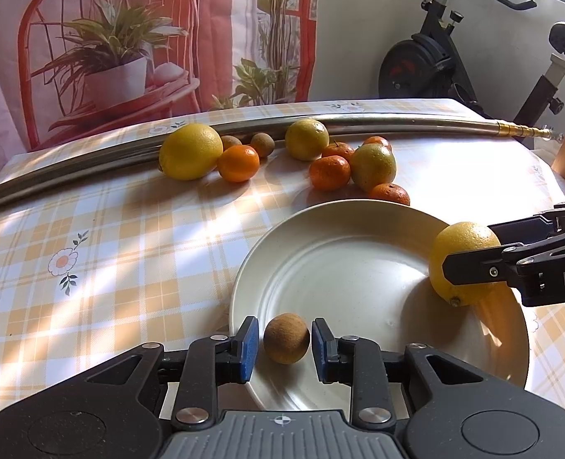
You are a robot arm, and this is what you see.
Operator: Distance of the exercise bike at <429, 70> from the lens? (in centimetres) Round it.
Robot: ~101 centimetres
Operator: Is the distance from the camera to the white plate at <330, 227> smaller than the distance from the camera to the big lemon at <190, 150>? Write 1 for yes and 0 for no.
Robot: 1
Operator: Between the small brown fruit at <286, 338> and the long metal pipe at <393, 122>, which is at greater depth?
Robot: The long metal pipe
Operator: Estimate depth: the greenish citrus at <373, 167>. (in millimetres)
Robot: ~269 millimetres
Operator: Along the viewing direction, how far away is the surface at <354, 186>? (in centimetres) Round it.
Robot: ~29 centimetres
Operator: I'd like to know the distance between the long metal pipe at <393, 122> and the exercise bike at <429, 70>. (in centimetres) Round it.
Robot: ~91 centimetres
